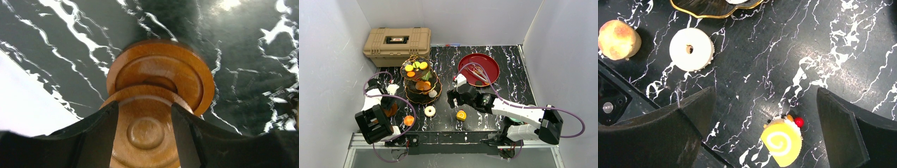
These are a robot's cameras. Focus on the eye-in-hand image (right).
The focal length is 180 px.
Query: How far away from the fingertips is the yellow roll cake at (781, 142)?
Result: 5.1 in
